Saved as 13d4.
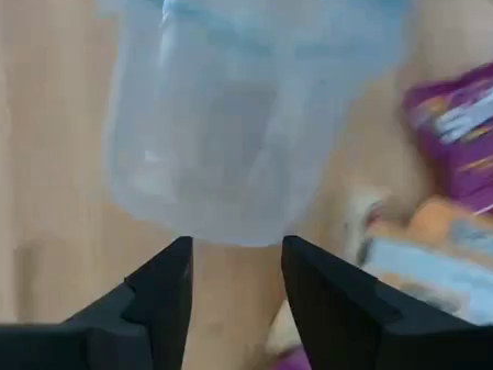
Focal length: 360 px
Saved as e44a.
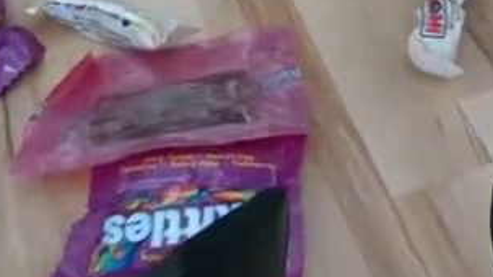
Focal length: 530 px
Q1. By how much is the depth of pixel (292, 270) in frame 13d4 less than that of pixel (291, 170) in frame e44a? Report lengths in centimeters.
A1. 9.9 centimeters.

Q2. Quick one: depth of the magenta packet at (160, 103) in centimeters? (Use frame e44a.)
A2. 21.6 centimeters.

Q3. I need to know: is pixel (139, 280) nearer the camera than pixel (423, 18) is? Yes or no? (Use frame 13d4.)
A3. Yes.

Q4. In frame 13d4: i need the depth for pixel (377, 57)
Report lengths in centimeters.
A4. 22.8 centimeters.

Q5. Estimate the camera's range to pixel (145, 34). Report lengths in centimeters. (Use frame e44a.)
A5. 23.2 centimeters.

